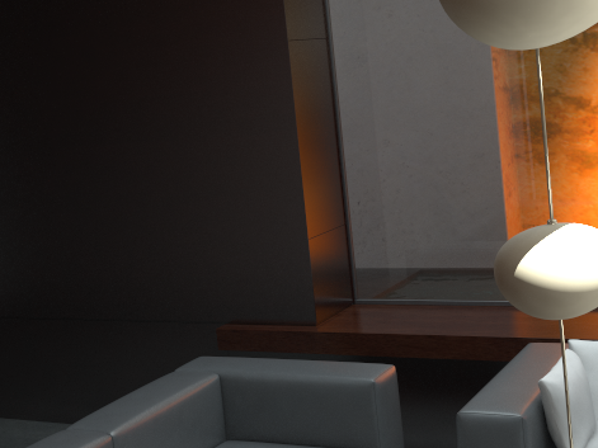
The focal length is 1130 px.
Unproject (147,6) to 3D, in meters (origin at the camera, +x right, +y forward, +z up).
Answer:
(-0.77, 5.63, 1.10)

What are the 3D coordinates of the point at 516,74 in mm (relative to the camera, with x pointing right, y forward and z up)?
(1019, 5366, 708)

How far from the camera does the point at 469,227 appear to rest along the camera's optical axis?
5.60 m

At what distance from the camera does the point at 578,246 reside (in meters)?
0.70

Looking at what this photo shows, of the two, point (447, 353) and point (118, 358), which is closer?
point (447, 353)

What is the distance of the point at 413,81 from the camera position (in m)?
5.60

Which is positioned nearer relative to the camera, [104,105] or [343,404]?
[343,404]

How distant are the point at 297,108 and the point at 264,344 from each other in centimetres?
116

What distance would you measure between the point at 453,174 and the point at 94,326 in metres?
2.11

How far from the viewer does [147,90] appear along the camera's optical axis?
225 inches

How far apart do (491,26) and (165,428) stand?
373 cm

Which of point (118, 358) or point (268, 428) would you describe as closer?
point (268, 428)

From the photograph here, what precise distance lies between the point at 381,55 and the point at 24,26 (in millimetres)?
1953

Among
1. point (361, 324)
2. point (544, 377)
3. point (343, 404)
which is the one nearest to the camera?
point (544, 377)

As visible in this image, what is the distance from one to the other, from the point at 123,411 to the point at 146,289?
1.81 m

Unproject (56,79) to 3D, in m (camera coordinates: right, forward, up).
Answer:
(-1.31, 5.96, 0.78)

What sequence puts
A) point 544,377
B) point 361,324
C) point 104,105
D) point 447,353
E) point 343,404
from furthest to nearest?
point 104,105
point 361,324
point 447,353
point 343,404
point 544,377

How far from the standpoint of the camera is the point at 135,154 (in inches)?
229

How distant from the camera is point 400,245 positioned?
5.78 metres

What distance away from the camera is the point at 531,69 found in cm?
533

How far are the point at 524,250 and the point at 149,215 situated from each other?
5220 millimetres

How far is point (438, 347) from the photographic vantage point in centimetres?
516

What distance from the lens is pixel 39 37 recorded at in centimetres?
597
